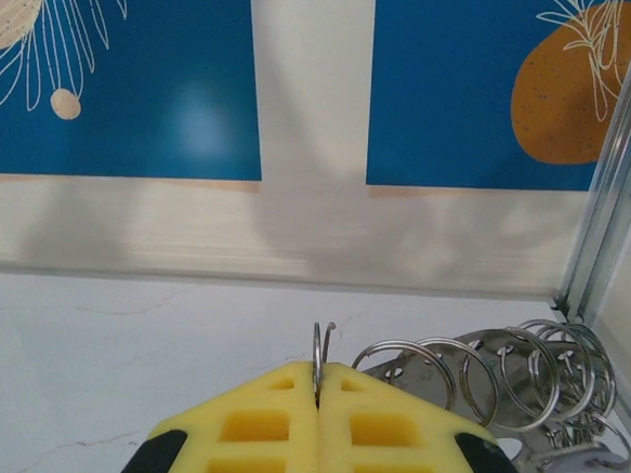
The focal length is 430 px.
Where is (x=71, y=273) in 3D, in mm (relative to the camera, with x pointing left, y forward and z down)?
(331, 574, 50)

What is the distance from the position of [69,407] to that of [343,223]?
1.108 ft

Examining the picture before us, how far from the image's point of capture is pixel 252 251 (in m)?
0.55

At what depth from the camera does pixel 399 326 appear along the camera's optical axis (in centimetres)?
47.1

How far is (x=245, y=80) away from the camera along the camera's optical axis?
0.46 m

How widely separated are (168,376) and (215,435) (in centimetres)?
38.0

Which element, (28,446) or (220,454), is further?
(28,446)

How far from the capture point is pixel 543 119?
45.1cm

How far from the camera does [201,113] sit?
0.48 meters

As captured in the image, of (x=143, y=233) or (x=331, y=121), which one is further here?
(x=143, y=233)

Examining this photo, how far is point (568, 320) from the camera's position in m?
0.53

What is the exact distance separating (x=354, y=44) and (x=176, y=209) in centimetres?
28.8

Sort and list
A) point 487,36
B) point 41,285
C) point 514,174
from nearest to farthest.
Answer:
point 487,36 < point 514,174 < point 41,285

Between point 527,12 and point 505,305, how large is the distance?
31.4cm

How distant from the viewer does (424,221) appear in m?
0.51

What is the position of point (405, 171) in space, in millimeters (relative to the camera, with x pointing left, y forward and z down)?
(-103, 488, -75)

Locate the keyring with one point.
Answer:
(317, 347)

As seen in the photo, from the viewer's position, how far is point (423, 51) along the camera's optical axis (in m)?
0.43
